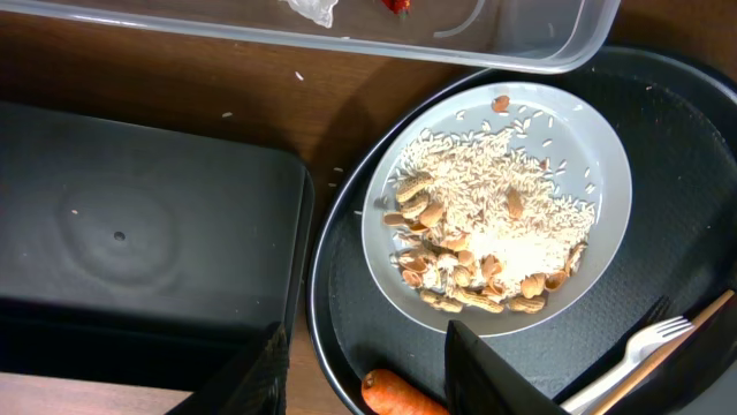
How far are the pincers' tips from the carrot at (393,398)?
Around 23.4 centimeters to the carrot at (393,398).
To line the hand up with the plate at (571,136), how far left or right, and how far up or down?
13.7 centimeters to the right and 0.5 centimeters up.
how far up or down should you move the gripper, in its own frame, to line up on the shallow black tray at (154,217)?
Move 5.1 centimeters down.
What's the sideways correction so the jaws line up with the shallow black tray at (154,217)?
I'd say 15.3 centimeters to the left.
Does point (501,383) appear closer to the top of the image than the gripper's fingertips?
No.
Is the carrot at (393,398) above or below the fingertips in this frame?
The carrot at (393,398) appears below the fingertips in the frame.
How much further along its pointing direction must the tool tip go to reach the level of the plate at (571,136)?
Close to 17.7 centimeters.
